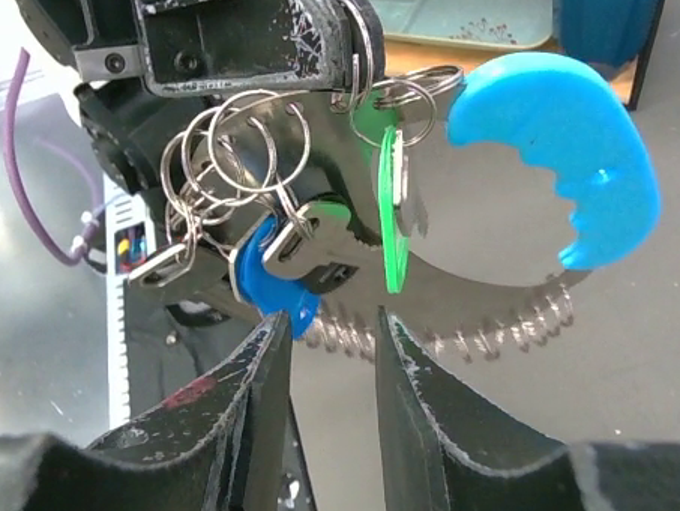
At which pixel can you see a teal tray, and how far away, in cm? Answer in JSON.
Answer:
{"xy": [469, 0], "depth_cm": 58.9}

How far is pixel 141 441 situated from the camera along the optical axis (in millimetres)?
72

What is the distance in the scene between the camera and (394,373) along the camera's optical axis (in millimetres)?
106

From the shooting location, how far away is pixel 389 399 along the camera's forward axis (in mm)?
113

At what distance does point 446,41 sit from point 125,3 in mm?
427

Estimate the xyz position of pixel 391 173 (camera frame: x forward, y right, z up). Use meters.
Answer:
(0.126, 0.011, 0.018)

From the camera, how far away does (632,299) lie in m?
0.406

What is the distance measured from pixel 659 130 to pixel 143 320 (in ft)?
1.488

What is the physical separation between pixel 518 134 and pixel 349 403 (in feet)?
0.969

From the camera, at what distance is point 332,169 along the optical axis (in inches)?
5.38

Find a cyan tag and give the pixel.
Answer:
(559, 166)

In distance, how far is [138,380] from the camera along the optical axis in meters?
0.441

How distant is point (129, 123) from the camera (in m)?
0.397

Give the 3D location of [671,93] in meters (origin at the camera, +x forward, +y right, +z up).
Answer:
(0.504, 0.291, 0.141)

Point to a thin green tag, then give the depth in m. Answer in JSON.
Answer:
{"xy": [388, 218], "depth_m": 0.131}

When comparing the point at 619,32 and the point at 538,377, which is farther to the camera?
the point at 619,32

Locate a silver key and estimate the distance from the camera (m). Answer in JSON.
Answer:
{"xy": [320, 247], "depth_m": 0.147}

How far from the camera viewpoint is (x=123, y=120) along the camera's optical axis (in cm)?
39.6

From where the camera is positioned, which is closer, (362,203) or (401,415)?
(401,415)

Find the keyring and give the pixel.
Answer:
[371,89]
